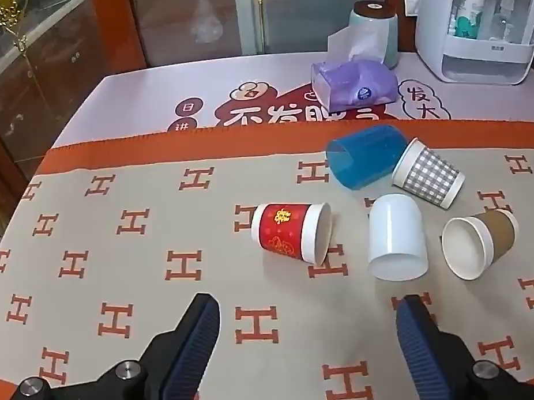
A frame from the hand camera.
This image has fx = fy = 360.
From the camera's view, which of left or right makes the statement 'the teal canister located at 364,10 lies to the ___ of the brown paper cup located at 477,241' true?
a) right
b) left
-> b)
If the blue cup located at 361,158 and the brown paper cup located at 477,241 got mixed up and traded places, where would the blue cup located at 361,158 sit relative to the brown paper cup located at 477,241 afterward, left or right?
a) left
b) right
-> b)
To stretch a string straight from the camera to one object, which needs the longer string, the teal canister or the red cup located at 297,230?
a) the red cup
b) the teal canister
-> b)
Were both items moved onto the same ray from the camera without changing their distances, which would be the occluded one, the white cup located at 397,228 or the teal canister?
a) the white cup
b) the teal canister
-> b)
Which side of the white cup located at 397,228 is the inner side, facing the red cup located at 297,230, in the image, right or left?
a) left
b) right
-> a)
If the arm is centered on the white cup located at 397,228 and needs to be centered on the red cup located at 297,230, does it move right or left in the camera view?
a) left
b) right
-> a)
